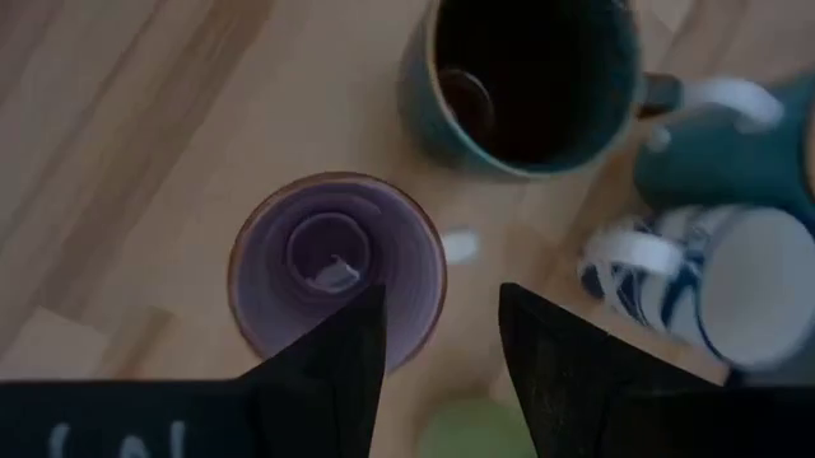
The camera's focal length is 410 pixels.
Depth-wise, along the approach, the mug at pixel (701, 271) lies in front of the fingers by nine centimetres.
Relative to the end effector, the mug at pixel (701, 271) falls on the right.
